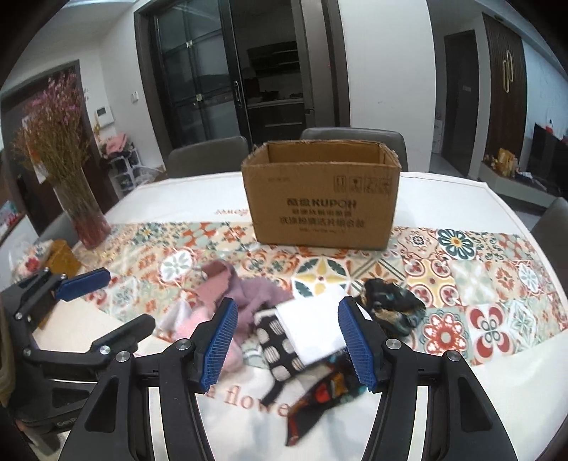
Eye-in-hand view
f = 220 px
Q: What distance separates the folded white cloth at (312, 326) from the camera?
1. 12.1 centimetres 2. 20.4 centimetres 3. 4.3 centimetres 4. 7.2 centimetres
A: 2. 20.4 centimetres
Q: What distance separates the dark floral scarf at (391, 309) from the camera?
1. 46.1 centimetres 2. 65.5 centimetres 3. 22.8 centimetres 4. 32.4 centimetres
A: 3. 22.8 centimetres
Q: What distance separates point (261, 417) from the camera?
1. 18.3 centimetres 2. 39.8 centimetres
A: 1. 18.3 centimetres
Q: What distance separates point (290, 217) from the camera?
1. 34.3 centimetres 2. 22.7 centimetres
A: 1. 34.3 centimetres
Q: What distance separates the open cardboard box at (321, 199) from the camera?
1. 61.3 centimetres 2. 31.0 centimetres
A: 2. 31.0 centimetres
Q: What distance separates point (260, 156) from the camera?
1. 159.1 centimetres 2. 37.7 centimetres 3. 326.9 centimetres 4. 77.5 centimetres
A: 2. 37.7 centimetres
